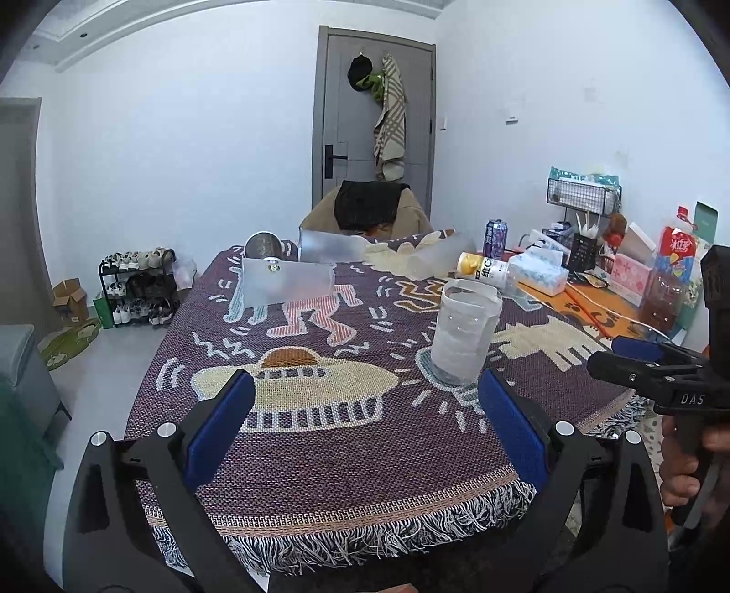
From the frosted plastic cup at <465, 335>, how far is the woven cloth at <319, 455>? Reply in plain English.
The woven cloth at <319, 455> lies at a distance from the frosted plastic cup at <465, 335> of about 17.4 cm.
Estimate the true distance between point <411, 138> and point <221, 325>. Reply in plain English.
Measured point to point, point <411, 138> and point <221, 325> are 191.7 cm apart.
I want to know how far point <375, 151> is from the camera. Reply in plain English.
Seen from the camera, point <375, 151> lies at a depth of 172.9 cm.
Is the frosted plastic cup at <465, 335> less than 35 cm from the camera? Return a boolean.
True
